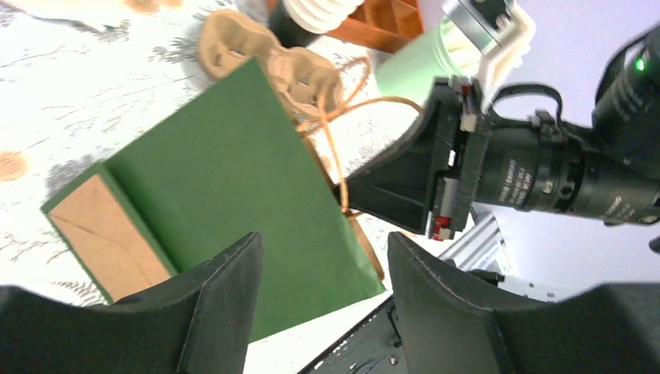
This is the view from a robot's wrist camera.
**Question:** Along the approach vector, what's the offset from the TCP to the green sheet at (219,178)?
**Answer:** Roughly 100 mm

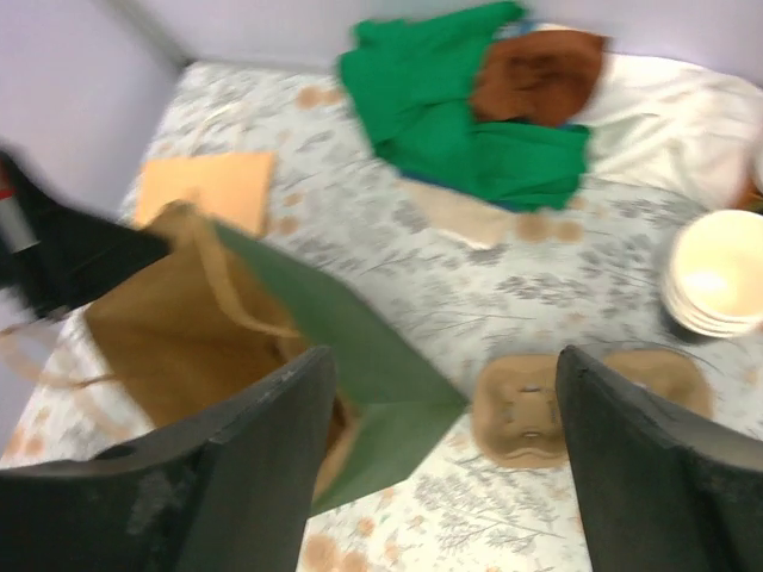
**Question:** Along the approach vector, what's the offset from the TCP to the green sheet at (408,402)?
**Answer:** Roughly 96 mm

